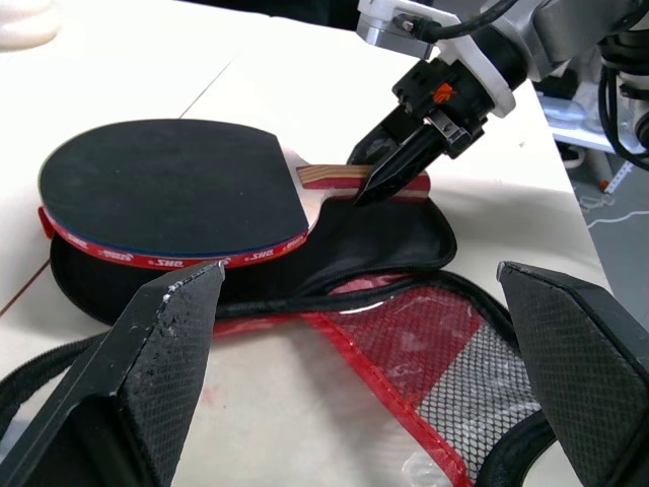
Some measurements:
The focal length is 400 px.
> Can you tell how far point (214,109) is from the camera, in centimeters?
Around 40.3 cm.
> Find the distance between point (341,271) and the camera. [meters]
Around 0.254 m.
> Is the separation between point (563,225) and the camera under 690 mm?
Yes.
